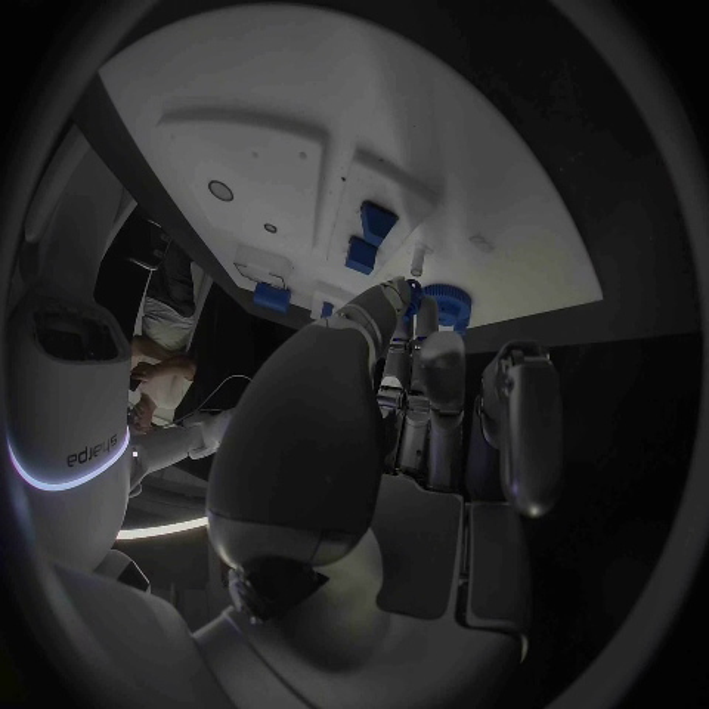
How far is the spot at x=241, y=225 from me, looking through this camera, in cm?
15.6cm.

How far off is the spot at x=343, y=297 from the spot at x=241, y=225, in cm?
15.4cm.

Answer this for the image: the spot at x=494, y=325 closer to the camera than the spot at x=220, y=318?
Yes.

Does the spot at x=479, y=330 or the spot at x=244, y=340 sit farther from the camera?
The spot at x=244, y=340.

